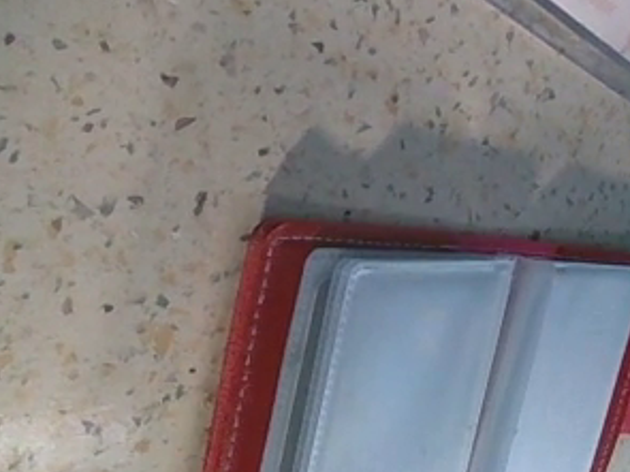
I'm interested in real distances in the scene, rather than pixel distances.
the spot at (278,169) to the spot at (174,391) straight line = 44 mm
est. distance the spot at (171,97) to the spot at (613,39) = 112 mm
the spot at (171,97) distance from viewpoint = 134 mm
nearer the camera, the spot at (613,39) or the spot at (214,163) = The spot at (214,163)
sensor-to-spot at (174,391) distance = 150 mm
